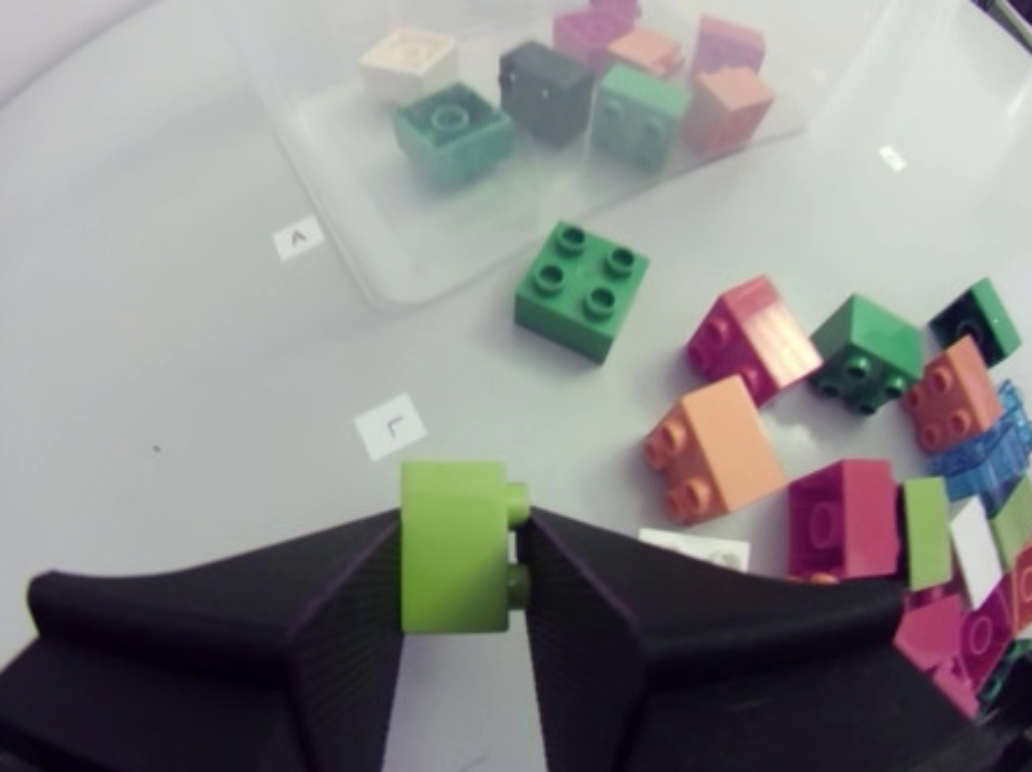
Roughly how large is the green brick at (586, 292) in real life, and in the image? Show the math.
Real size ≈ 3.0 cm
Edges: (531, 267), (626, 311)
Apparent size = sqrt((626 - 531)^2 + (311 - 267)^2) = 105 px
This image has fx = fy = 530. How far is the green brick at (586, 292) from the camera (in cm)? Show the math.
Distance from the camera = focal length * real size / apparent size = 530 * 3.0 / 105 = 15.1 cm
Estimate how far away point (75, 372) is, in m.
0.17
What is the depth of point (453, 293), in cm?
17.3
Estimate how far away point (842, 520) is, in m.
0.11
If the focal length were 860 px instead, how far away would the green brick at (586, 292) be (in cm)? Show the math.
Distance from the camera = focal length * real size / apparent size = 860 * 3.0 / 105 = 24.6 cm
